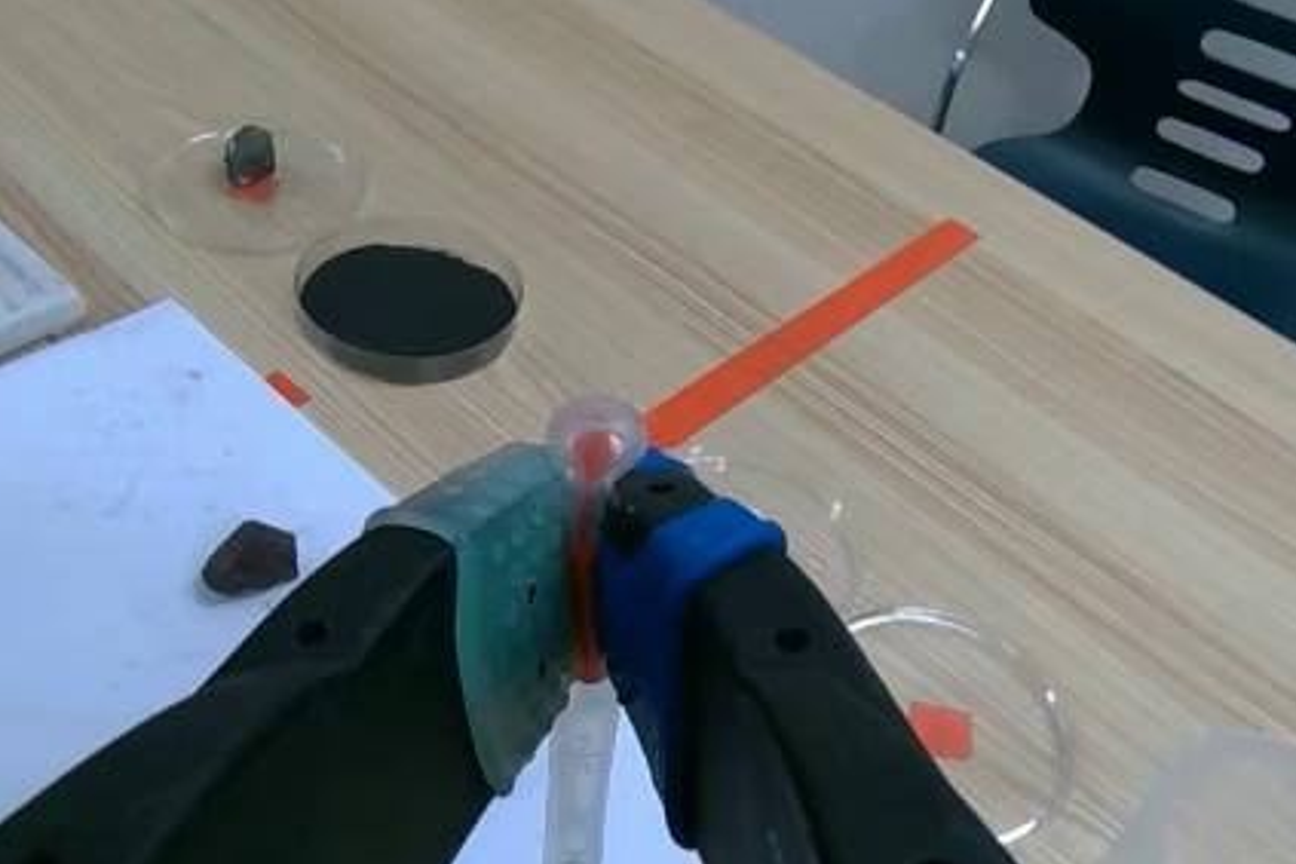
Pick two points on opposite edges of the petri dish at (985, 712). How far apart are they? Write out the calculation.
Actual size: about 8.4 cm
Edge pixels: (913, 609), (1059, 813)
Size in the image = sqrt((1059 - 913)^2 + (813 - 609)^2) = 251 px
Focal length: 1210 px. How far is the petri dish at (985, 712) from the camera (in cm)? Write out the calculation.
Depth = focal length * actual size / size in the image = 1210 * 8.4 / 251 = 40.5 cm
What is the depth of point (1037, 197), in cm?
63.1
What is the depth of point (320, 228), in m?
0.51
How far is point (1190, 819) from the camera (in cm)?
38.8
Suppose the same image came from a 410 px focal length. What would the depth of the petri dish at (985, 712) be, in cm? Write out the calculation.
Depth = focal length * actual size / size in the image = 410 * 8.4 / 251 = 13.7 cm
